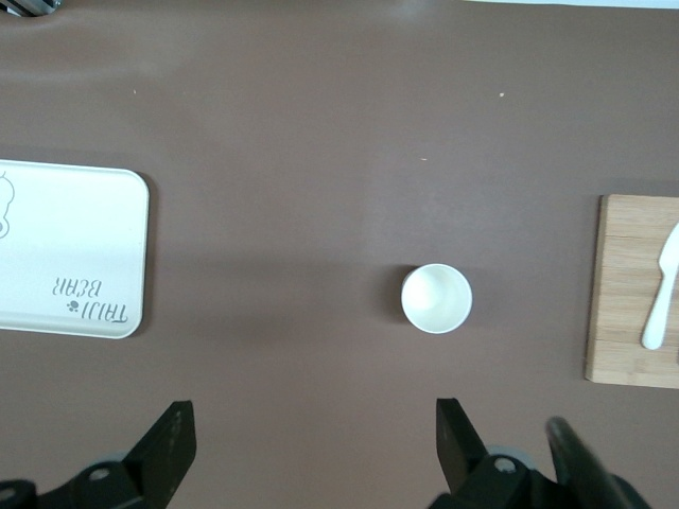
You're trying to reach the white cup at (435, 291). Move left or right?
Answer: right
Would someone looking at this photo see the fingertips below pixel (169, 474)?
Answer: no
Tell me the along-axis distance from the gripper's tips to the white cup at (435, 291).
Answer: 35.2 cm
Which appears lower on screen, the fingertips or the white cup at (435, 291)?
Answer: the fingertips
